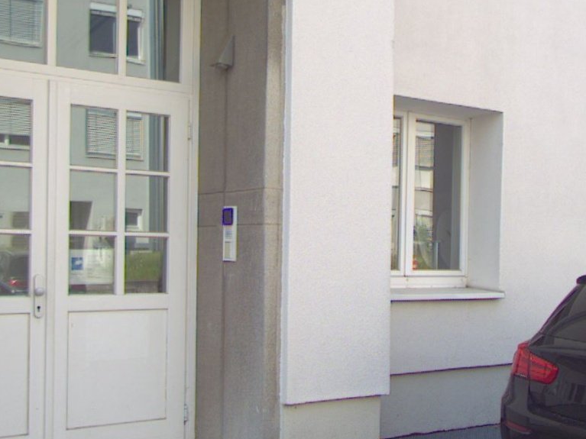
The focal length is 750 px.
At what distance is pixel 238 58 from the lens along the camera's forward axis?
4.77m

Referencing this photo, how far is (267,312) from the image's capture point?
14.7 feet

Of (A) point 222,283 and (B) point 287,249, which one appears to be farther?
(A) point 222,283

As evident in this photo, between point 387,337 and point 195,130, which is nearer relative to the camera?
point 195,130

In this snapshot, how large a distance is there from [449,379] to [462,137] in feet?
6.65

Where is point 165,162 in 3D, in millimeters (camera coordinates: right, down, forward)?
(-847, -361, 5006)

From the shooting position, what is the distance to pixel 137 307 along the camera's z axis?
4889mm

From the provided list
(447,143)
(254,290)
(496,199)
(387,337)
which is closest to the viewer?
(254,290)

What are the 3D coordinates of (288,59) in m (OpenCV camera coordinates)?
(-0.03, -0.92, 4.54)

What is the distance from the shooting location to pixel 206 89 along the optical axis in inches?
198

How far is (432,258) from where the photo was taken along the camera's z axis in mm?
6983

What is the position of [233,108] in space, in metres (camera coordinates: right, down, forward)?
(-0.37, -0.67, 4.73)

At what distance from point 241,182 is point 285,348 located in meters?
1.02

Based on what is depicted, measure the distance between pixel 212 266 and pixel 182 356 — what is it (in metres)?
0.66

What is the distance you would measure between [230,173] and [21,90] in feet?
4.38

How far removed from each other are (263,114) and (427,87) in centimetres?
182

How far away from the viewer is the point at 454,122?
6620 millimetres

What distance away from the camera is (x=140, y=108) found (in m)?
4.91

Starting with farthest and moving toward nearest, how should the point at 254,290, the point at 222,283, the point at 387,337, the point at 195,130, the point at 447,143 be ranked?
1. the point at 447,143
2. the point at 387,337
3. the point at 195,130
4. the point at 222,283
5. the point at 254,290

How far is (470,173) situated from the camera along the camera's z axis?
21.5 feet

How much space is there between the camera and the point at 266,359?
4488 millimetres

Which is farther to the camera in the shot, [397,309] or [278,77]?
[397,309]

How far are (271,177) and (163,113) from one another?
95cm
